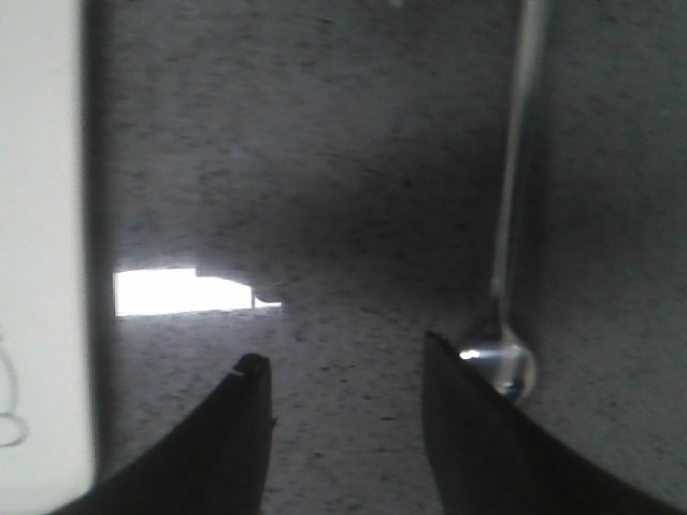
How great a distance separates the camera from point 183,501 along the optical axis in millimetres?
65

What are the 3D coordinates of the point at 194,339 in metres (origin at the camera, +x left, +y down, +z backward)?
(0.055, 0.030, -0.197)

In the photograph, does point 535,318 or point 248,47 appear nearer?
point 248,47

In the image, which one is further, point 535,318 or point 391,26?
point 535,318

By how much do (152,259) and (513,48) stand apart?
14.9cm

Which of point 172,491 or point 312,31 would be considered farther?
point 312,31

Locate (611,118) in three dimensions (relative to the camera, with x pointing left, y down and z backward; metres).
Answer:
(-0.097, -0.050, -0.193)

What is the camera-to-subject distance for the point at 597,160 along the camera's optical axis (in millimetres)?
196

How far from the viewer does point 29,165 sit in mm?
181

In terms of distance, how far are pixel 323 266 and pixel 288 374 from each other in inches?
1.73

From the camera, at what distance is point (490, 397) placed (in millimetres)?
91

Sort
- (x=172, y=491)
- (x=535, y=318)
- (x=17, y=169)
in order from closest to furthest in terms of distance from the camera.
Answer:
1. (x=172, y=491)
2. (x=17, y=169)
3. (x=535, y=318)

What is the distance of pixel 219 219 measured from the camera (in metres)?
0.191

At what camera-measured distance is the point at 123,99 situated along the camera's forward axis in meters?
0.181

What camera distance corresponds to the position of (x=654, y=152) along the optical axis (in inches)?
7.74

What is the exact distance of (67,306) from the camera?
19.0 cm

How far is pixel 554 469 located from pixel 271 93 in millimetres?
152

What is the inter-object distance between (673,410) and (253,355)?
186 millimetres

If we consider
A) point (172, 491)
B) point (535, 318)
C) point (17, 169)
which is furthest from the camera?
point (535, 318)

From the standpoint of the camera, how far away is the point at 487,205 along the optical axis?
0.643 ft

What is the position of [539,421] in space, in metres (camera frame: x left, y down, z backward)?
(-0.077, 0.065, -0.213)

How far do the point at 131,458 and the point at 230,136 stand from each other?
127 millimetres

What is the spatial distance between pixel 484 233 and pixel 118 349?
14.2 cm
